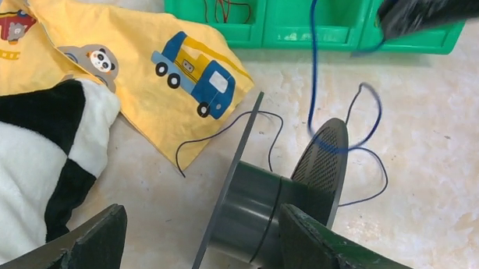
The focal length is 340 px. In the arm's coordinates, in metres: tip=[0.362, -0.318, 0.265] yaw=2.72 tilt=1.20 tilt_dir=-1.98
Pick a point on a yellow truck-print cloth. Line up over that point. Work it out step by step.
Yellow truck-print cloth: at (161, 58)
Where the gripper would land: (207, 247)
Offset right in the image ≈ -0.056 m
Offset up in the image ≈ 0.233 m
Image right, in the arm's axes = (cos(yaw), sin(yaw)) = (cos(2.72), sin(2.72)) = (-0.912, 0.409)
Image up, in the arm's axes = (-sin(yaw), cos(yaw)) = (-0.409, -0.912)
Move = offset right * image right + offset up * image up = -0.056 * (-0.912, 0.409) + 0.233 * (-0.409, -0.912) = (-0.044, -0.235) m
Target = tip + move = (0.362, -0.318) + (-0.044, -0.235) = (0.318, -0.553) m
Distance to move = sqrt((-0.044)^2 + (-0.235)^2) = 0.239 m
Lined up before the move (within 0.02 m)? 0.239 >= 0.02, so no
